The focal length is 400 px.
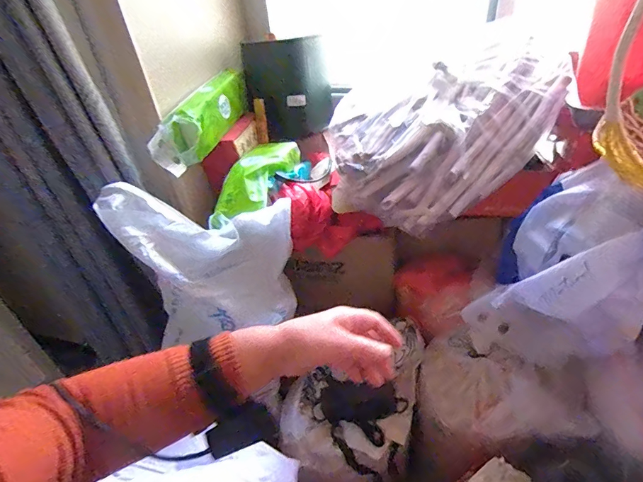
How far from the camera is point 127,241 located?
78.0 centimetres

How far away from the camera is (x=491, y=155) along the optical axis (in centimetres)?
75.6

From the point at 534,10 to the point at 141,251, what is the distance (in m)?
1.038

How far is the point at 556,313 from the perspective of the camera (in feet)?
2.190

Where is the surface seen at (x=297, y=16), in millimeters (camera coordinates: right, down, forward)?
(-72, -663, 1179)

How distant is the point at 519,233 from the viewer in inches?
28.42

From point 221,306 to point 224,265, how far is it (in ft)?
0.301

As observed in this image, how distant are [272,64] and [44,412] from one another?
3.110 feet

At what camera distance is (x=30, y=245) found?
1137mm

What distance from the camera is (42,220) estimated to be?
102.5 cm

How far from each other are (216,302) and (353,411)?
1.392 feet

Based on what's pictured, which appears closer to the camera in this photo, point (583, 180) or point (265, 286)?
point (583, 180)

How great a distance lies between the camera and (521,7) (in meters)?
0.948

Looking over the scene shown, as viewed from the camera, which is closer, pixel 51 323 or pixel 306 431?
pixel 306 431

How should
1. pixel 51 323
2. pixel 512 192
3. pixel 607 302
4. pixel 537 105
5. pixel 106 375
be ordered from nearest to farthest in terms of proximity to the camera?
pixel 106 375, pixel 607 302, pixel 537 105, pixel 512 192, pixel 51 323

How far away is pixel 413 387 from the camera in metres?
0.954

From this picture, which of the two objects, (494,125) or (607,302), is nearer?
(607,302)

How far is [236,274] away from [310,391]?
36.2cm

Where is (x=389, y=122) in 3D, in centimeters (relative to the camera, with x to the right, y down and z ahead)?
(13.0, -22.7, 76.3)

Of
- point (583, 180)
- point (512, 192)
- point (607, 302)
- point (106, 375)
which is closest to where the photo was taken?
point (106, 375)

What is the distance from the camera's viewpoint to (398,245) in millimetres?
1044

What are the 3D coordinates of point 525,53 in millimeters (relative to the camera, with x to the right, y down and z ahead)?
(400, -368, 776)

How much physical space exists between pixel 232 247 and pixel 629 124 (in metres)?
0.770
